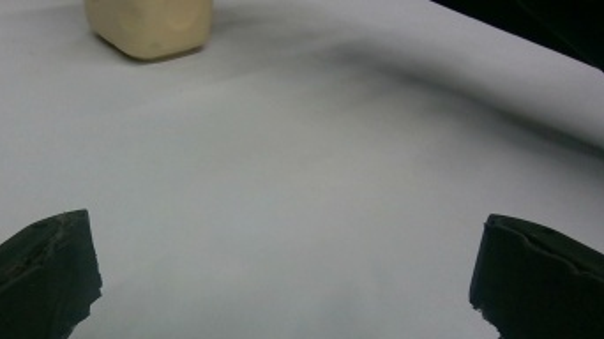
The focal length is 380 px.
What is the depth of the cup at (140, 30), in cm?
29.9
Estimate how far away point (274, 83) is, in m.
0.309
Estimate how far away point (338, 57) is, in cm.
36.3
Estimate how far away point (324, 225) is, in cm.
20.9
